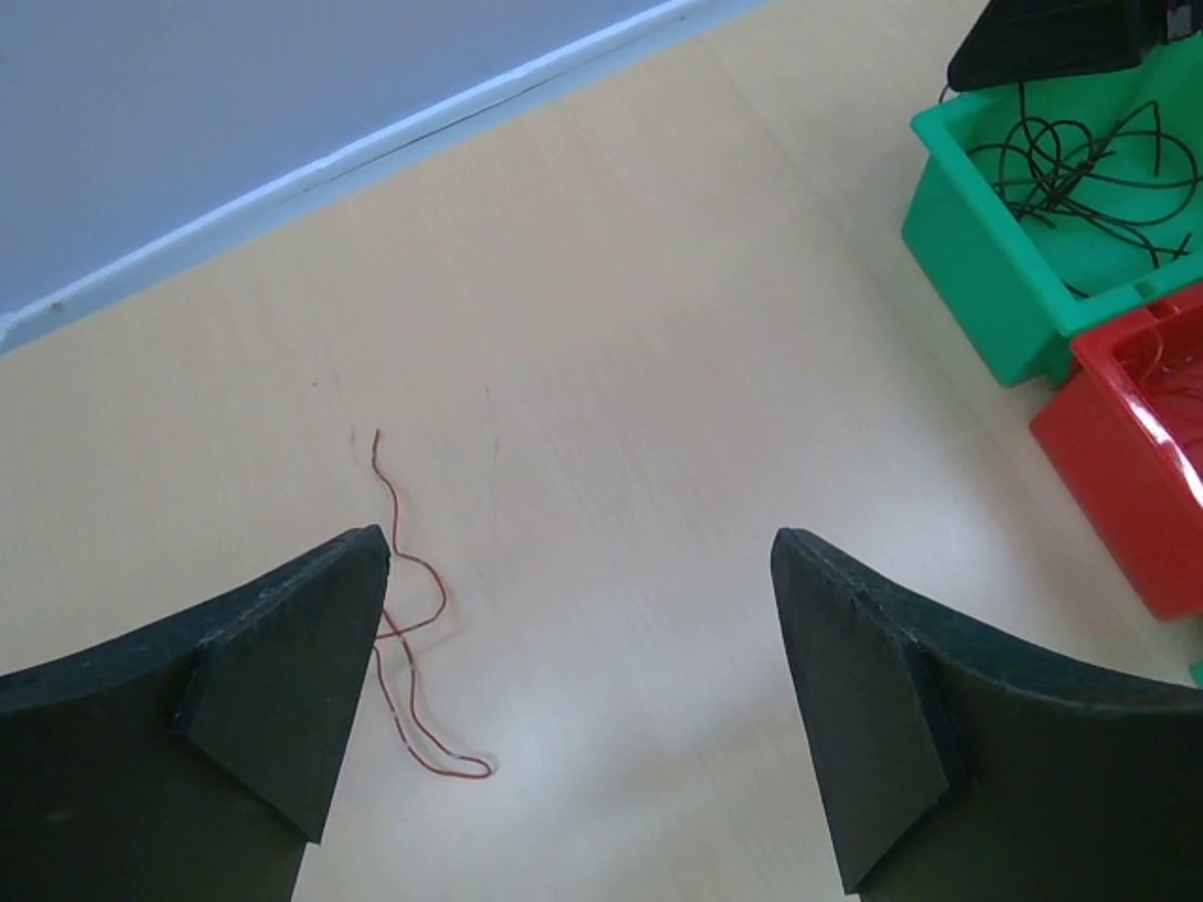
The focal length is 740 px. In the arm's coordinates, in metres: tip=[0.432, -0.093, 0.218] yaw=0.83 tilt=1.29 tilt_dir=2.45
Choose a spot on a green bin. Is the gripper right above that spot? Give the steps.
Green bin: pixel (997, 267)
Spot straight below the gripper: (660, 666)
Error right in the picture ≈ 0.155 m
Error up in the picture ≈ 0.155 m
Picture right, in the arm's axes = (cos(yaw), sin(yaw)) = (cos(0.83), sin(0.83)) = (0.675, 0.738)
Picture up, in the arm's axes = (-sin(yaw), cos(yaw)) = (-0.738, 0.675)
Move = error right × picture right + error up × picture up = 0.155 × (0.675, 0.738) + 0.155 × (-0.738, 0.675) = (-0.010, 0.219) m
New position = tip + move = (0.432, -0.093) + (-0.010, 0.219) = (0.422, 0.126) m
Distance to move = √((-0.010)² + 0.219²) = 0.219 m
Lined up (within 0.02 m)? 0.219 ≥ 0.02, so no
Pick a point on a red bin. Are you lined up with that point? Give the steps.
Red bin: pixel (1121, 431)
Spot straight below the gripper: (660, 666)
Error right in the picture ≈ 0.184 m
Error up in the picture ≈ 0.075 m
Picture right, in the arm's axes = (cos(yaw), sin(yaw)) = (cos(0.83), sin(0.83)) = (0.675, 0.738)
Picture up, in the arm's axes = (-sin(yaw), cos(yaw)) = (-0.738, 0.675)
Move = error right × picture right + error up × picture up = 0.184 × (0.675, 0.738) + 0.075 × (-0.738, 0.675) = (0.069, 0.186) m
New position = tip + move = (0.432, -0.093) + (0.069, 0.186) = (0.501, 0.093) m
Distance to move = √(0.069² + 0.186²) = 0.198 m
Lined up (within 0.02 m)? 0.198 ≥ 0.02, so no
